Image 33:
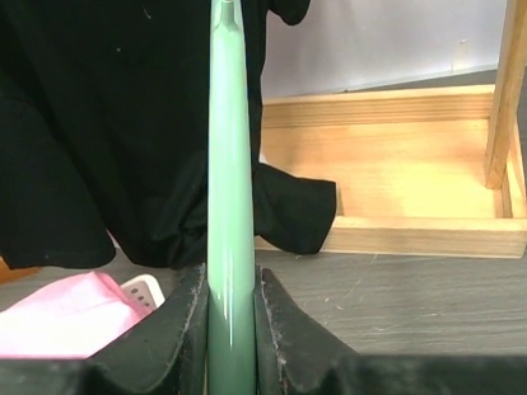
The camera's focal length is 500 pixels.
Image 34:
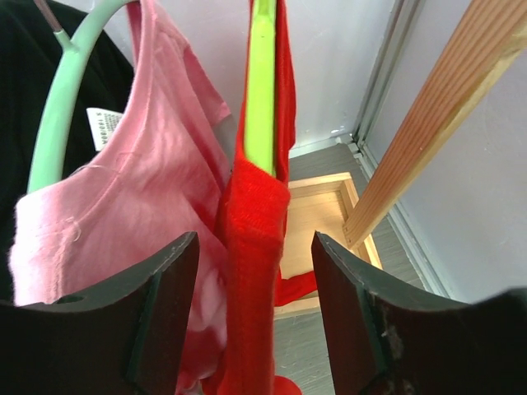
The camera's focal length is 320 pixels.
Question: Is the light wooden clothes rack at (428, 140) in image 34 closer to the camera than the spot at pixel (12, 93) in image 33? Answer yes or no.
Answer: Yes

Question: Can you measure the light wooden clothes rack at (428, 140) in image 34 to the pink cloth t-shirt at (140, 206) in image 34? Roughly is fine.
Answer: 0.25 m

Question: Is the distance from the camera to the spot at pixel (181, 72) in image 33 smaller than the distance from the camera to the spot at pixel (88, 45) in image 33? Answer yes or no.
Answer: No

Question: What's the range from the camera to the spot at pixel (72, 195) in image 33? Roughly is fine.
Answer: 0.44 m

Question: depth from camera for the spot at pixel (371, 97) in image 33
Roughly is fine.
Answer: 0.71 m

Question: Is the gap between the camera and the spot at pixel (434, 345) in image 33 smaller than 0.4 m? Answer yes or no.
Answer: No

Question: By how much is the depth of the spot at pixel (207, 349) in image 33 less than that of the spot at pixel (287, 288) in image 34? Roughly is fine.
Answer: 0.44 m

